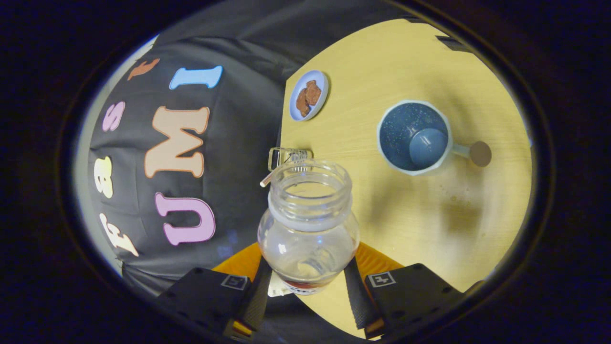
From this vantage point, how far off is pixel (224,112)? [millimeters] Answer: 597 mm
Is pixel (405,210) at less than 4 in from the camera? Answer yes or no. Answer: no
